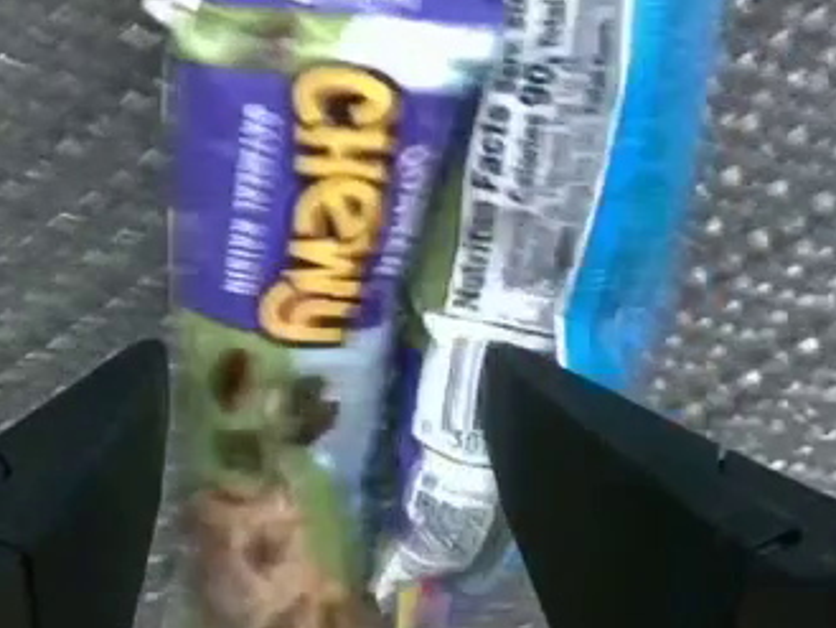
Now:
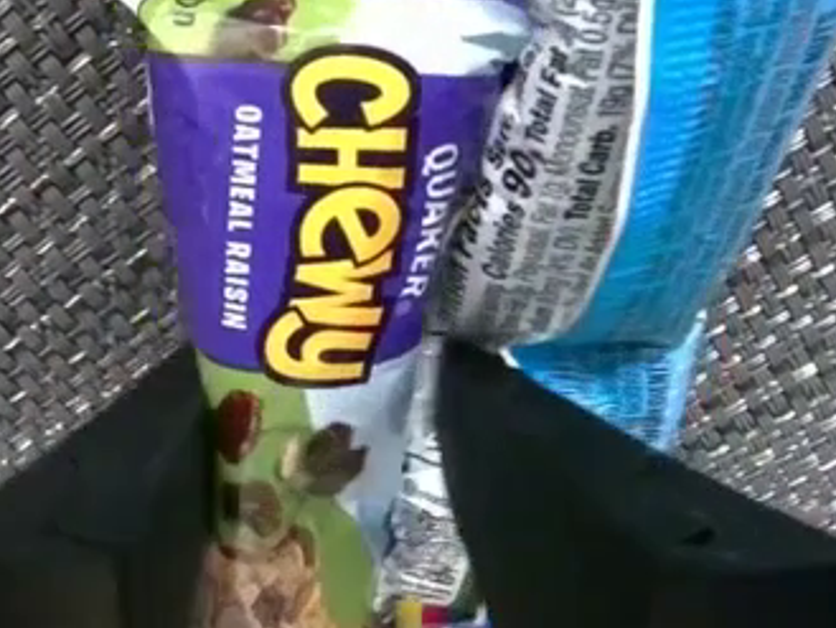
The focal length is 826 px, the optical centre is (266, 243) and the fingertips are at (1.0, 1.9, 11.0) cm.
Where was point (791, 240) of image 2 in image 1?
[794, 224]
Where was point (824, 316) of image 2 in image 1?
[824, 294]
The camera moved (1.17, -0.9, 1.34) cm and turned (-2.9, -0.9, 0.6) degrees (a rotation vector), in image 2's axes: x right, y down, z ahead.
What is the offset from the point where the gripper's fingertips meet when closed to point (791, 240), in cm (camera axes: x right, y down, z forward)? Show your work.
Same point in image 1: (794, 224)
Lens distortion: small
Without the rotation = (794, 224) rotated by (2.9, 0.9, -0.6) degrees = (813, 176)
Disparity in y = 176 - 240 = -64 px
Pixels from centre = 176 - 243 = -67 px
Depth = (focal length * move down - pixels from centre * move ahead) / disparity = (826 * (-0.9) - (-67) * 1.34) / (-64) = (-743.4 - (-89.78)) / (-64) = -653.62 / (-64) = 10.2 cm
Right of the camera = (x - centre x) * depth / focal length = (791 - 266) * 10.2 / 826 = 6.5 cm
Down from the camera = (y - centre y) * depth / focal length = (240 - 243) * 10.2 / 826 = 0.0 cm
Offset = (right, down, depth) - fingertips = (6.5, 0.0, 10.2) - (1.0, 1.9, 11.0) = (5.5, -1.9, -0.8) cm
Between the fingers? no
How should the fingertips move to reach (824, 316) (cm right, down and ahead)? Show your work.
Same point in image 1: (824, 294)
Lens distortion: small
Without the rotation = (824, 294) rotated by (2.9, 0.9, -0.6) degrees = (842, 246)
Disparity in y = 246 - 316 = -70 px
Pixels from centre = 246 - 243 = 3 px
Depth = (focal length * move down - pixels from centre * move ahead) / disparity = (826 * (-0.9) - 3 * 1.34) / (-70) = (-743.4 - 4.02) / (-70) = -747.42 / (-70) = 10.7 cm
Right of the camera = (x - centre x) * depth / focal length = (824 - 266) * 10.7 / 826 = 7.2 cm
Down from the camera = (y - centre y) * depth / focal length = (316 - 243) * 10.7 / 826 = 0.9 cm
Offset = (right, down, depth) - fingertips = (7.2, 0.9, 10.7) - (1.0, 1.9, 11.0) = (6.2, -1.0, -0.3) cm
Between the fingers? no
